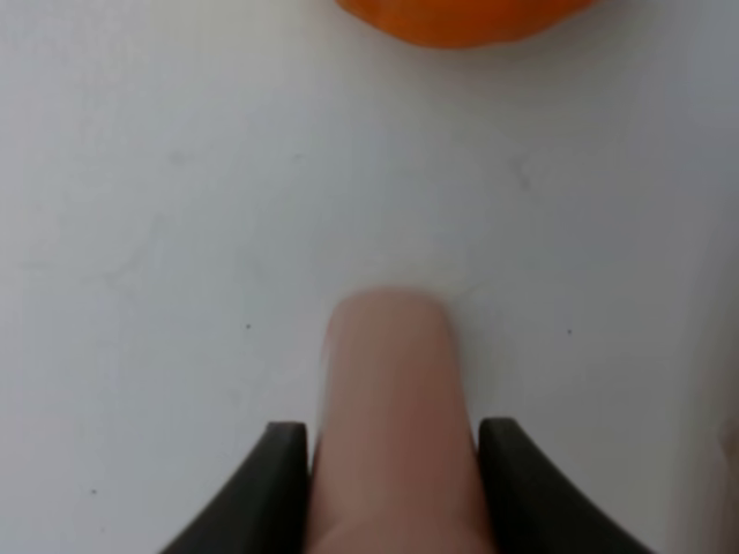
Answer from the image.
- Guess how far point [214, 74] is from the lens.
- Looks like 0.149 m.
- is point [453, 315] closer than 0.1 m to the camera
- Nope
